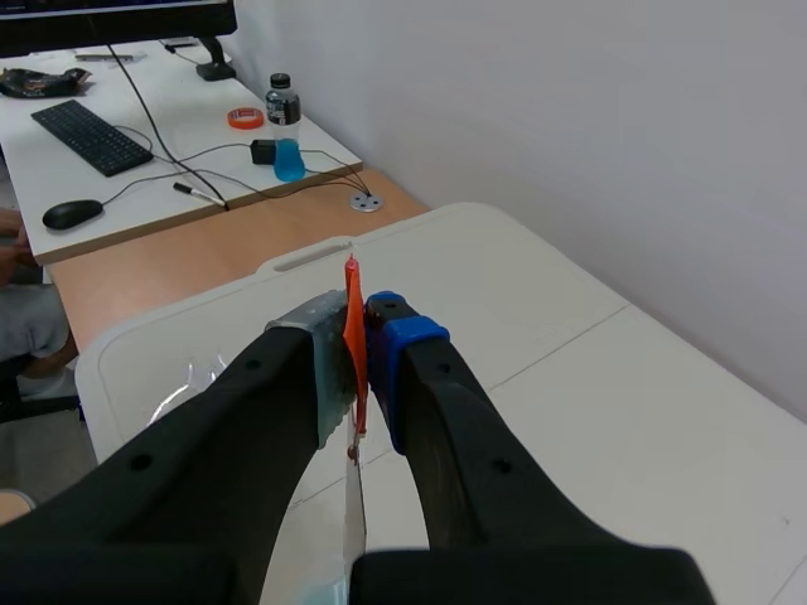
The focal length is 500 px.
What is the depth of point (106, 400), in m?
0.438
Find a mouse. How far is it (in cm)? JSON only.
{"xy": [68, 214], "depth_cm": 92.6}
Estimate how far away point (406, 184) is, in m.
1.089
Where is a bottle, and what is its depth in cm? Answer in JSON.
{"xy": [284, 112], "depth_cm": 99.0}
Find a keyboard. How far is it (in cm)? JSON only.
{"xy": [102, 145], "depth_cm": 112.3}
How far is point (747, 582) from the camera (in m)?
0.369
